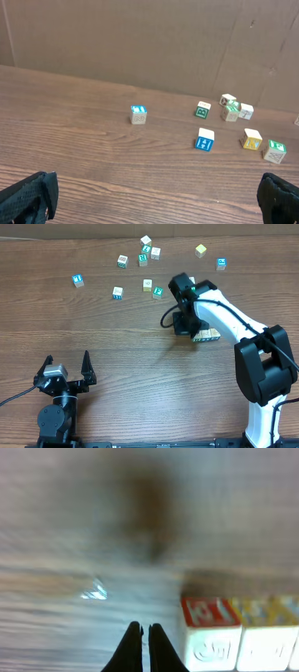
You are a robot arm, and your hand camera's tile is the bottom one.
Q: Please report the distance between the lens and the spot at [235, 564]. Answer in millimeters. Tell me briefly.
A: The distance between the lens and the spot at [235, 564] is 118 millimeters.
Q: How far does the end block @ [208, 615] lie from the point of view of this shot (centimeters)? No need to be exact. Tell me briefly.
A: From where the picture was taken, the end block @ [208, 615] is about 10 centimeters away.
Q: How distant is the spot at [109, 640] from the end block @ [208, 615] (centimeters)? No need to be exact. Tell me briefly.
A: Going straight from the end block @ [208, 615] to the spot at [109, 640] covers 7 centimeters.
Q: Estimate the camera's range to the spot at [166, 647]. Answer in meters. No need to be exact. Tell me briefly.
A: In camera coordinates, the spot at [166, 647] has a depth of 0.07 meters.
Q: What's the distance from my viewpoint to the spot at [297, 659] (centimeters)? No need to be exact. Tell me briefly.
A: Measured from the camera, the spot at [297, 659] is 10 centimeters away.
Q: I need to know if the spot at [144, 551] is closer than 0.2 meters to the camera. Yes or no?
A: yes
